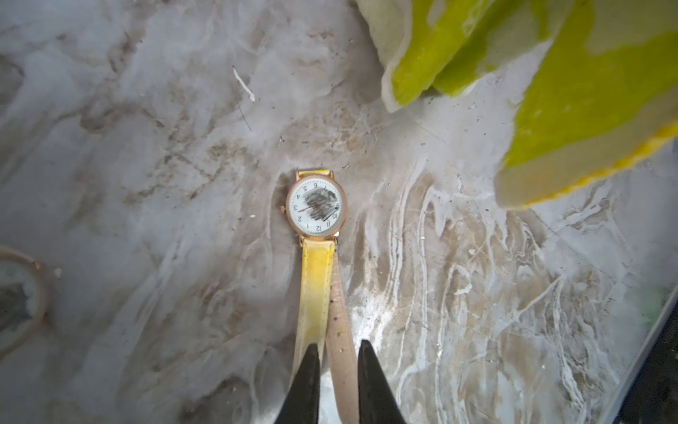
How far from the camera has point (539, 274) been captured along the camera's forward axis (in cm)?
17.7

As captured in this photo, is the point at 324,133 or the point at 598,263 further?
the point at 598,263

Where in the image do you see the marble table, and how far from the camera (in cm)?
(147,129), 10.9 cm

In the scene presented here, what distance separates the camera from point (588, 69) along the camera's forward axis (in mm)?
68

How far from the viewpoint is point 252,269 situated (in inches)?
4.57

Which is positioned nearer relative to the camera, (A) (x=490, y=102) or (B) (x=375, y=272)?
(B) (x=375, y=272)

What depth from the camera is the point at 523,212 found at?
17.9 centimetres

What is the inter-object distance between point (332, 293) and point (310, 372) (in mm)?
45

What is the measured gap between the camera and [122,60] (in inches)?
4.30

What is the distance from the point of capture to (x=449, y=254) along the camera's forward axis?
153 millimetres

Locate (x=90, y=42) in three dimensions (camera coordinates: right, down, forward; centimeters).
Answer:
(-10.9, -7.5, 10.6)

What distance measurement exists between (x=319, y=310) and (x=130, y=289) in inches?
3.20

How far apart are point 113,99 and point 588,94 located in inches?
6.96

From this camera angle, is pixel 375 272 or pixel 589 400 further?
pixel 589 400

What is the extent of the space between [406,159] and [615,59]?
0.306 ft

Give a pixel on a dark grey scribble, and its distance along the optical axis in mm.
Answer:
(317, 206), 120 mm

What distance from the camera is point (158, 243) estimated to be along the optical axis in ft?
0.35

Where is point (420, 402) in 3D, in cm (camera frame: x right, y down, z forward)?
(4.9, 9.7, 13.6)

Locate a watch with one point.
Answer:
(315, 235)

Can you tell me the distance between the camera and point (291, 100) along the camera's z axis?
13.2cm
